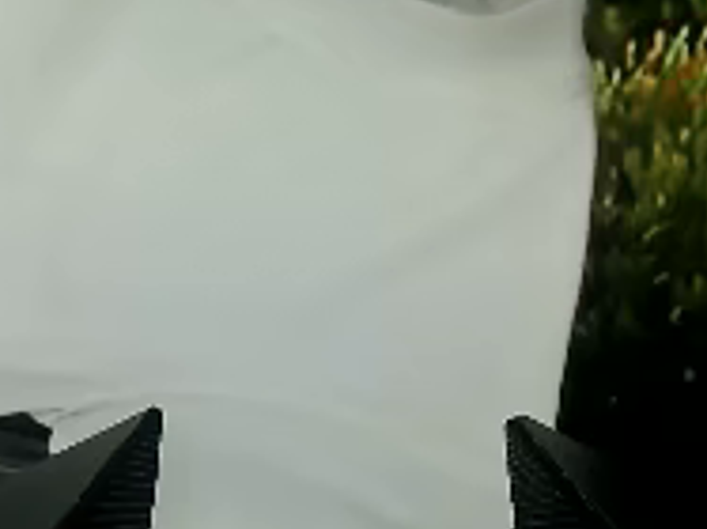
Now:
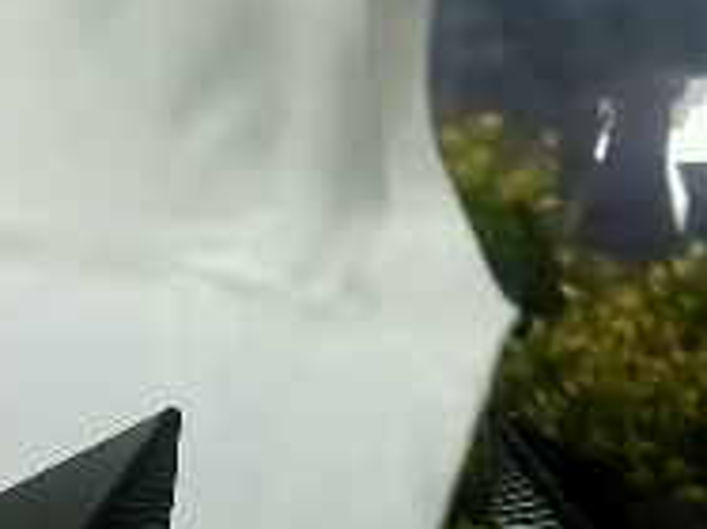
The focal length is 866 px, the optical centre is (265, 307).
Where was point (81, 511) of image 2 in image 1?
on the gripper
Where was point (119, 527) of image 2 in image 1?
on the gripper
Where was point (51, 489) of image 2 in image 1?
on the gripper
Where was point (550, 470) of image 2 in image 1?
on the gripper
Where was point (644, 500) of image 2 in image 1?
on the gripper
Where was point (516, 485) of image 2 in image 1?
on the gripper
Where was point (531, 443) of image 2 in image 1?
on the gripper
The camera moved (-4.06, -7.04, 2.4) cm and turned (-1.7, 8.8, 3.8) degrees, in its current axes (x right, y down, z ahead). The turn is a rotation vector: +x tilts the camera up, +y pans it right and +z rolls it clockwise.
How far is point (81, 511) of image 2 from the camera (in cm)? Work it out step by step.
Same point in image 1: it moves with the camera, so can't triangulate
Depth ≈ 12.0 cm
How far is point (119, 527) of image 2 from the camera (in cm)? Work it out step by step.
Same point in image 1: it moves with the camera, so can't triangulate
Depth ≈ 13.5 cm
